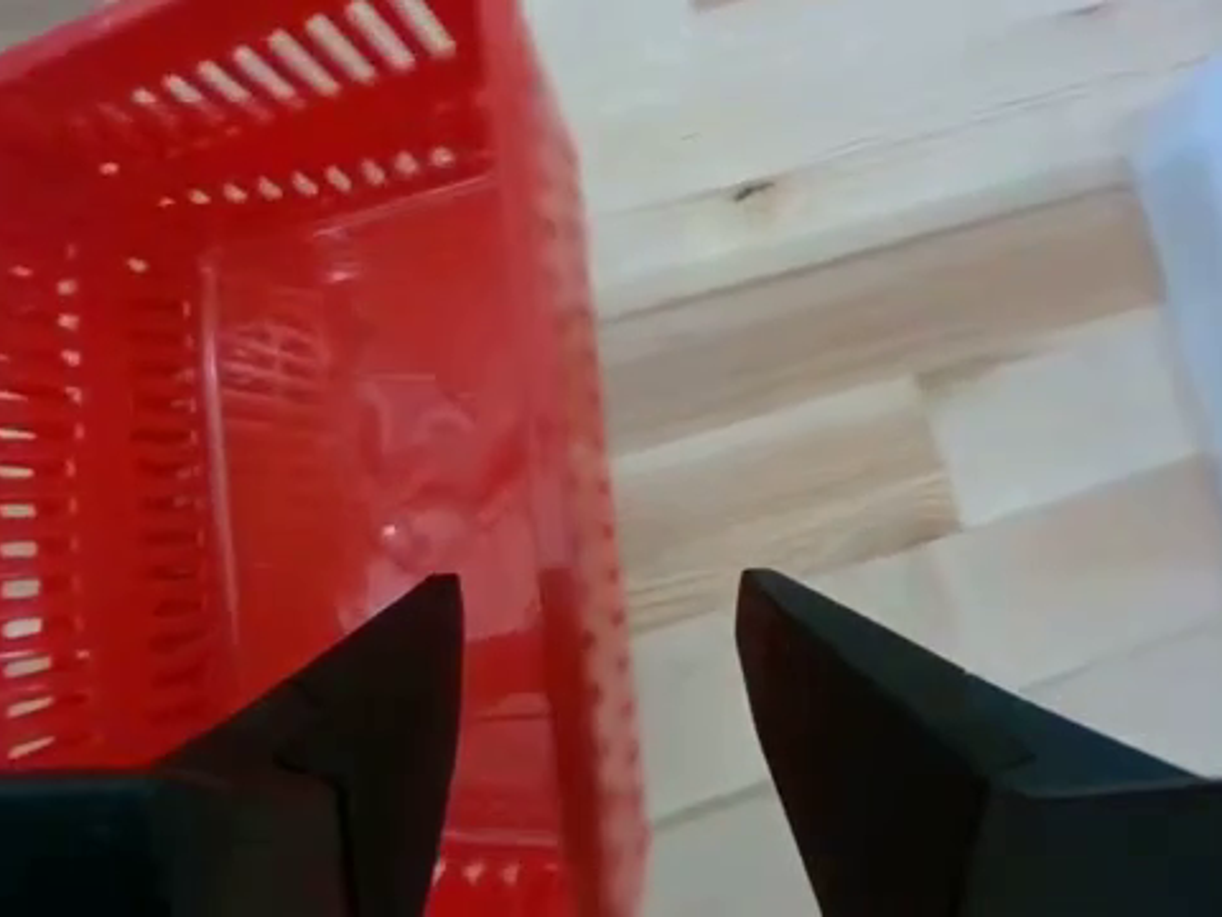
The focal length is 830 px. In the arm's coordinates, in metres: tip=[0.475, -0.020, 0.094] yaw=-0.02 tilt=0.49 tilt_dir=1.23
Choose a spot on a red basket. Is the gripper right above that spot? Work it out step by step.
Red basket: pixel (235, 406)
Spot straight below the gripper: (600, 612)
Error right in the picture ≈ -0.063 m
Error up in the picture ≈ 0.043 m
Picture right, in the arm's axes = (cos(yaw), sin(yaw)) = (cos(-0.02), sin(-0.02)) = (1.000, -0.020)
Picture up, in the arm's axes = (-sin(yaw), cos(yaw)) = (0.020, 1.000)
Move = error right * picture right + error up * picture up = -0.063 * (1.000, -0.020) + 0.043 * (0.020, 1.000) = (-0.062, 0.044) m
New position = tip + move = (0.475, -0.020) + (-0.062, 0.044) = (0.413, 0.024) m
Distance to move = sqrt((-0.062)^2 + 0.044^2) = 0.076 m
Lined up (within 0.02 m)? 0.076 >= 0.02, so no
